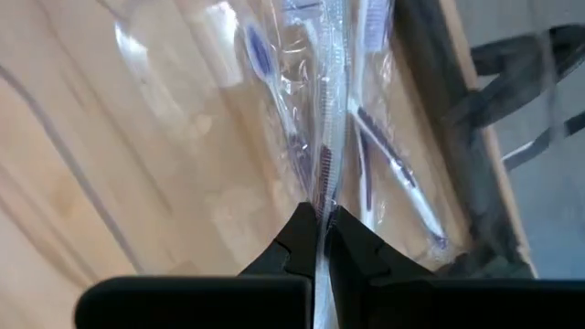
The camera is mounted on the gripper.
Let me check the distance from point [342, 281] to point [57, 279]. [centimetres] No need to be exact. Just about 18 cm.
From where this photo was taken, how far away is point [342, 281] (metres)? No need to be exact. Approximately 0.07 m.
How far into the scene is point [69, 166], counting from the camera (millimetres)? The depth is 161 mm.
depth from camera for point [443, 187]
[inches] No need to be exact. The camera is 8 in from point [443, 187].
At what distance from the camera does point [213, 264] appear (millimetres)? The depth is 188 mm.
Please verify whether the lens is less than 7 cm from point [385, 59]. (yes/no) no
